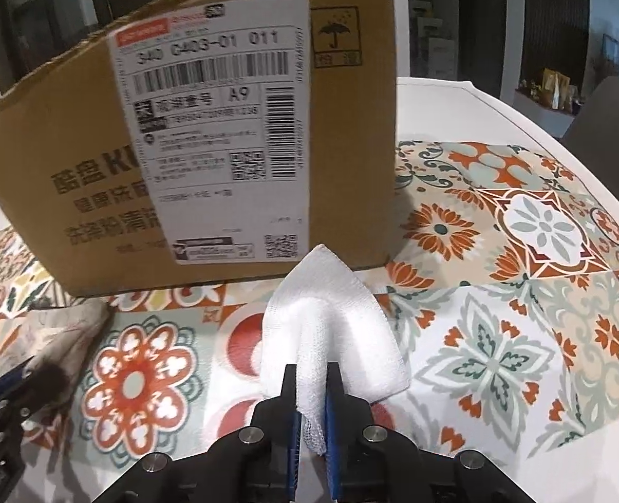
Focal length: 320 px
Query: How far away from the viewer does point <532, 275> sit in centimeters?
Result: 15.8 centimetres
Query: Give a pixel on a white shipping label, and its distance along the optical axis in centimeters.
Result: <213, 140>, 11.7 centimetres
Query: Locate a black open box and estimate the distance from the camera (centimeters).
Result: not in view
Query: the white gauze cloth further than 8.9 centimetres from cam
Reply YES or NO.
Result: YES
